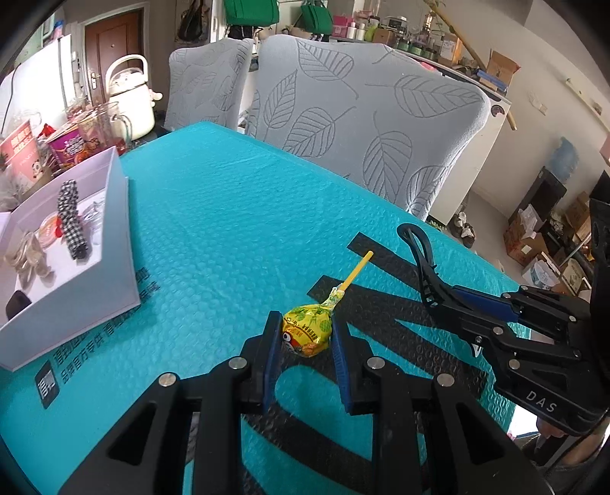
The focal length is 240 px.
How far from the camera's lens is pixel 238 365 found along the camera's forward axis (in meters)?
0.074

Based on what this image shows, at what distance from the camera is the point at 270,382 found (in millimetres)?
74

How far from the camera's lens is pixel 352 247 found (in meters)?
0.200

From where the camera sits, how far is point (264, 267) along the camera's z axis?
0.179 metres

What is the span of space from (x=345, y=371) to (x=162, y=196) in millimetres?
250

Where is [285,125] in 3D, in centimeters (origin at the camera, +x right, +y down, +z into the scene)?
(-3.3, -24.4, 38.0)

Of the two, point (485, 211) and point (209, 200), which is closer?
point (209, 200)

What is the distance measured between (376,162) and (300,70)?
22.5cm

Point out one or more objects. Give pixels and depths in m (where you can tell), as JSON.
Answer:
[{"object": "checkered hair tie", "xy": [71, 217]}, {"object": "hair clip", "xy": [418, 248]}, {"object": "teal mat", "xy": [229, 213], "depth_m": 0.212}, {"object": "open white box", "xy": [118, 236], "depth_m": 0.149}, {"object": "yellow-wrapped lollipop", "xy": [308, 332], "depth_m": 0.103}]

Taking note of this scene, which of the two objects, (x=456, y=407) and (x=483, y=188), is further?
(x=483, y=188)

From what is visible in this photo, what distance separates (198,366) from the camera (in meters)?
0.127

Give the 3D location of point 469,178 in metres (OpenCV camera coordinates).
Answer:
(0.930, -0.443, 1.015)

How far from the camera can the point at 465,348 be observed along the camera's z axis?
0.144 metres

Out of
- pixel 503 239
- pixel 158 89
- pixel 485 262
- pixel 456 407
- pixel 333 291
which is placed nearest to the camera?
pixel 456 407

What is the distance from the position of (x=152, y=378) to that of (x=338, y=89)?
451 mm

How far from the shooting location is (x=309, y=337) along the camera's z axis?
0.335ft

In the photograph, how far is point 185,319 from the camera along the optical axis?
14.4cm

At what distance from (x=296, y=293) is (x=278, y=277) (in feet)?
0.061
